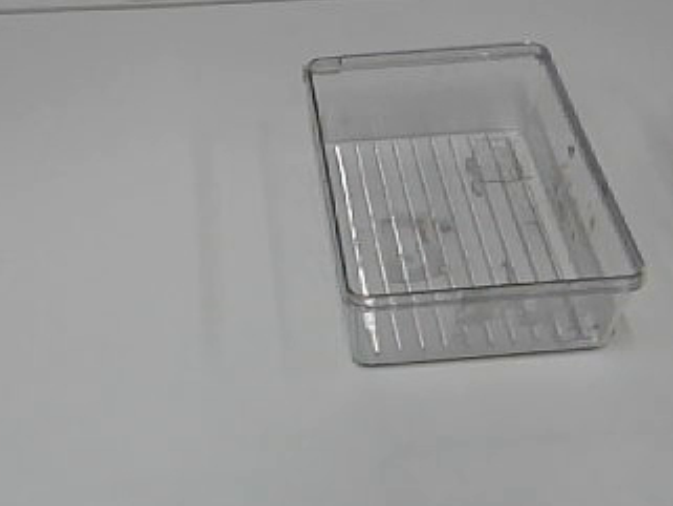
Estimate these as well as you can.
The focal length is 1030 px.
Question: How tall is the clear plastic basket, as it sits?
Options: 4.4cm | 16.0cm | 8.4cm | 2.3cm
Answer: 4.4cm

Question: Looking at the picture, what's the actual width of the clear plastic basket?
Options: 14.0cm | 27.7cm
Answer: 14.0cm

